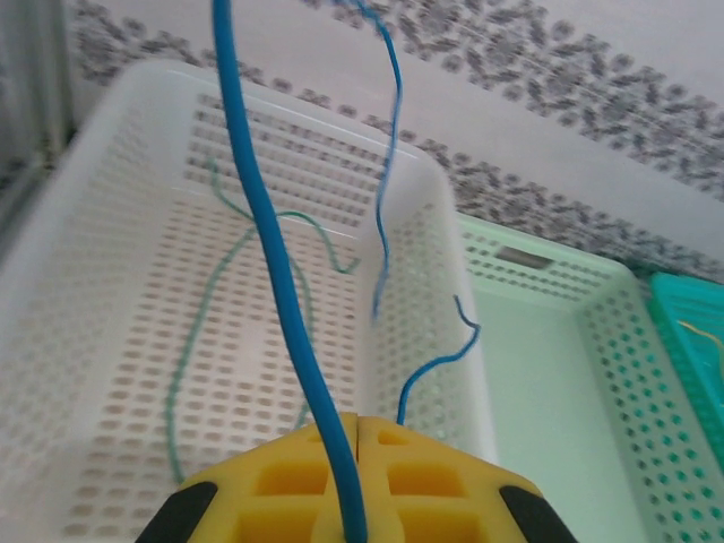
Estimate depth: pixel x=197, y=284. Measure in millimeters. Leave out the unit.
350

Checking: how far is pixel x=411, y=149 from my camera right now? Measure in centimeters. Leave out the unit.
38.7

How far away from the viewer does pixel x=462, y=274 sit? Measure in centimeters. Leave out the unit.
32.6

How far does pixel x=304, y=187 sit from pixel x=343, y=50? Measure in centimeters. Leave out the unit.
11.8

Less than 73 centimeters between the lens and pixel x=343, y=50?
yes

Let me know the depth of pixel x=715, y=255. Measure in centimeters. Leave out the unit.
51.9

